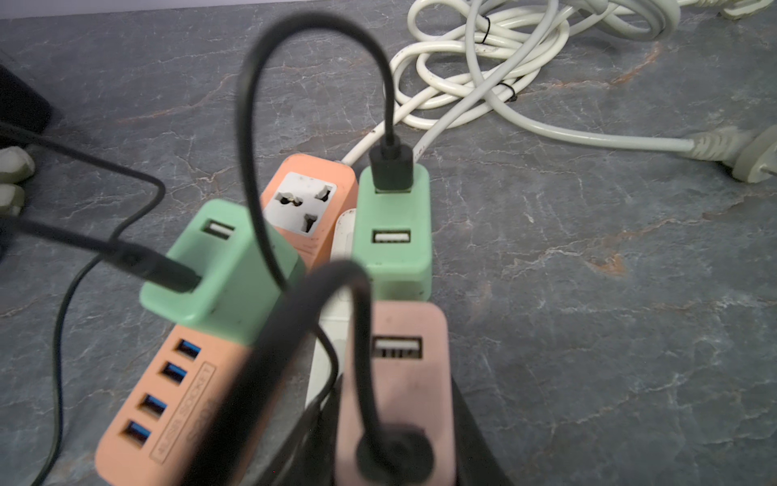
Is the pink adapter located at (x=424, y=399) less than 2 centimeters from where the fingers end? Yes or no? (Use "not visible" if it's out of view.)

no

